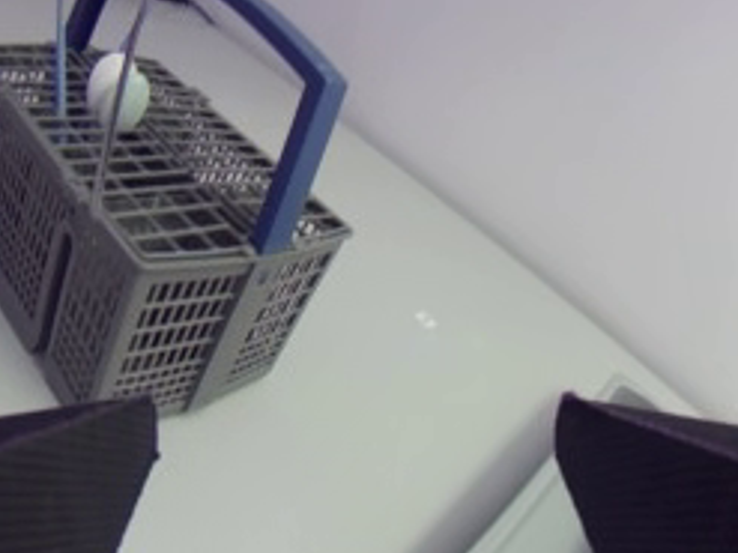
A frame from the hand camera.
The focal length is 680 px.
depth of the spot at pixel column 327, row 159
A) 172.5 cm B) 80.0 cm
B) 80.0 cm
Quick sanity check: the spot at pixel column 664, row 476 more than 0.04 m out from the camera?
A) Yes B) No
A) Yes
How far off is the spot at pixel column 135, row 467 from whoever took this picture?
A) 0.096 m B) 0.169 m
A) 0.096 m
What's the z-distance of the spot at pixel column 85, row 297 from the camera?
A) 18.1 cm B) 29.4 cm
B) 29.4 cm
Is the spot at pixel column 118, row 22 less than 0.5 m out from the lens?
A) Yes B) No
B) No
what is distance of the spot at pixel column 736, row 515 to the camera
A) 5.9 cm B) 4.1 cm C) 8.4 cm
A) 5.9 cm
